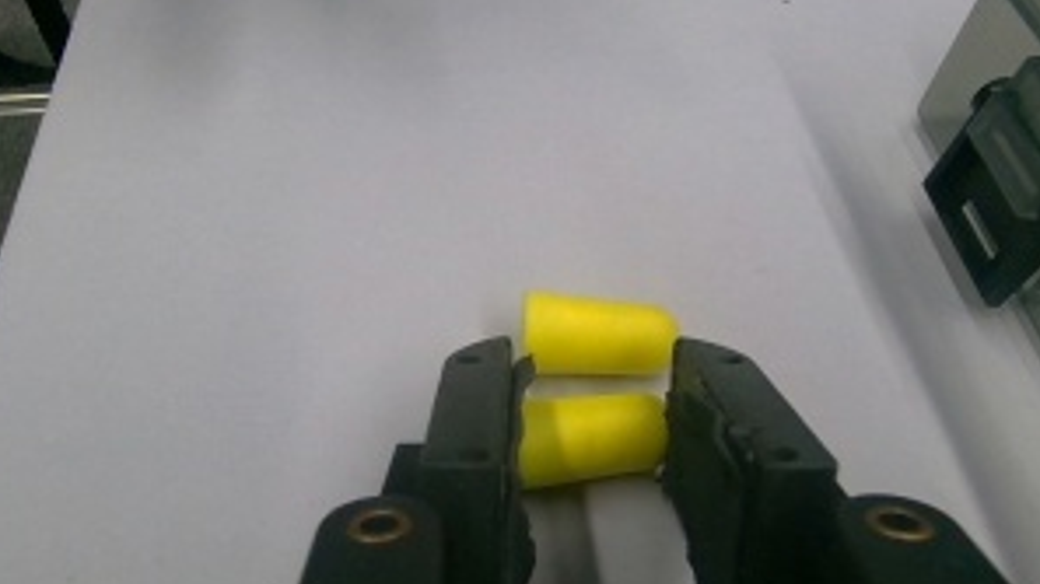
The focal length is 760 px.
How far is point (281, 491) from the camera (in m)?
0.111
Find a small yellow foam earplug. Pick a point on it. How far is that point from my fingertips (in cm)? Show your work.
Where the fingertips would meet: pixel (586, 411), depth ≈ 11.2 cm
Small yellow foam earplug: pixel (593, 435), depth ≈ 9.6 cm
Forward = object depth - fingertip depth = 9.6 - 11.2 = -1.6 cm
Right of the fingertips ≈ 0.0 cm
Down from the fingertips ≈ 0.2 cm
Distance = √(forward² + right² + down²) = √((-1.6)² + 0.0² + 0.2²) = 1.6 cm
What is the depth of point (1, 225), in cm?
102.1
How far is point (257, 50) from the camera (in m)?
0.164
